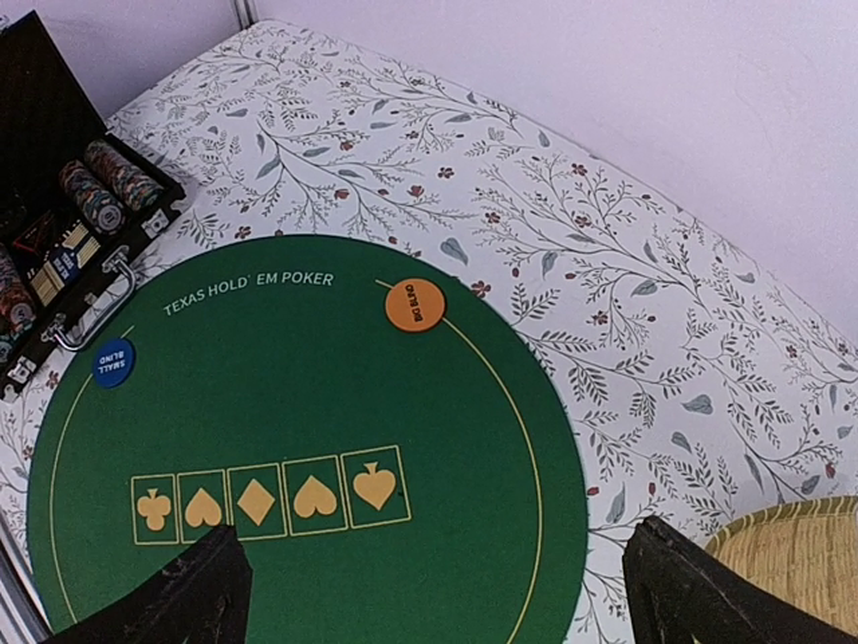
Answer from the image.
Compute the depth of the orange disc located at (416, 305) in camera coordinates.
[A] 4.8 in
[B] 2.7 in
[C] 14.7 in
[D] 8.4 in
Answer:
[C]
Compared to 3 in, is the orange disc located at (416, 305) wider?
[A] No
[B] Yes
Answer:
[A]
